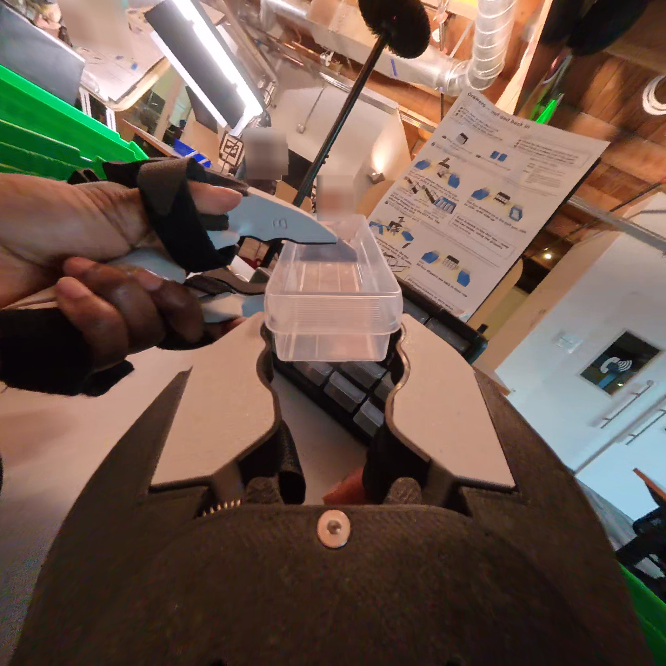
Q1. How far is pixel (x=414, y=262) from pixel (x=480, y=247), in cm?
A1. Roughly 11.9 centimetres

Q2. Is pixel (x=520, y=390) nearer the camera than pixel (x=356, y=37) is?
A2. No

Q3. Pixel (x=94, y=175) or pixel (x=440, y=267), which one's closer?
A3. Pixel (x=94, y=175)

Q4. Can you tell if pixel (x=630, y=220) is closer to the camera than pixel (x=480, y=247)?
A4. No

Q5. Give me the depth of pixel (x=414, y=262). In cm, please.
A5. Roughly 55.4 centimetres

